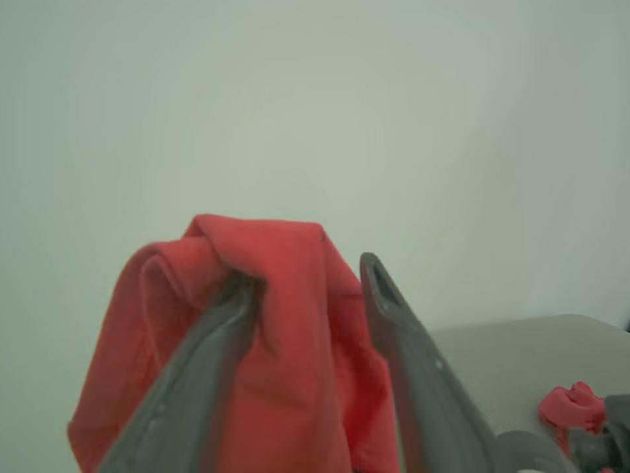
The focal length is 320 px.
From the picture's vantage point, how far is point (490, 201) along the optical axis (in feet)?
2.594

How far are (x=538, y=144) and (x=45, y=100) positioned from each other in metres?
0.993

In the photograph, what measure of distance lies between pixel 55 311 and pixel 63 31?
36.3 centimetres

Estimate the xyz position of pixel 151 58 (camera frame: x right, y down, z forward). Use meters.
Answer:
(-0.201, -0.221, 0.392)

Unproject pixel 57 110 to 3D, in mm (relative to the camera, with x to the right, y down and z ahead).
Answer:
(-306, -151, 367)

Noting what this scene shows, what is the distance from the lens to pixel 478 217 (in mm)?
788

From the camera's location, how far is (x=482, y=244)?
2.732 feet

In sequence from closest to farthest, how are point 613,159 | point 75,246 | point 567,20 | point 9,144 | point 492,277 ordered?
point 9,144, point 75,246, point 567,20, point 492,277, point 613,159

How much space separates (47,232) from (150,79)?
0.242 meters

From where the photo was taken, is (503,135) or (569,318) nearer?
(503,135)

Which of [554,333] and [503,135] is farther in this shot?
[554,333]

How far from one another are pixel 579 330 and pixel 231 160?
1.158 m

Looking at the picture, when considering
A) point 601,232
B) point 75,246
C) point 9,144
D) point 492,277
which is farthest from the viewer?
point 601,232

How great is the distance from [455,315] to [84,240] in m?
0.873

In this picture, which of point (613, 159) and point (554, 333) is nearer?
point (554, 333)

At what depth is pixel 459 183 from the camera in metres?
0.719

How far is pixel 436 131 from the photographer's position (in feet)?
2.106

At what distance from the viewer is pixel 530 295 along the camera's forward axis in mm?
1045

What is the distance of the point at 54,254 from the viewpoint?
0.416 metres

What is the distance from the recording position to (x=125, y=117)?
1.317ft

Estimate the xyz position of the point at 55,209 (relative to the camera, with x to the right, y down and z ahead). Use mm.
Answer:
(-338, -36, 400)

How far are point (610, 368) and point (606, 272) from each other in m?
0.800

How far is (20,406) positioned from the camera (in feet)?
1.459
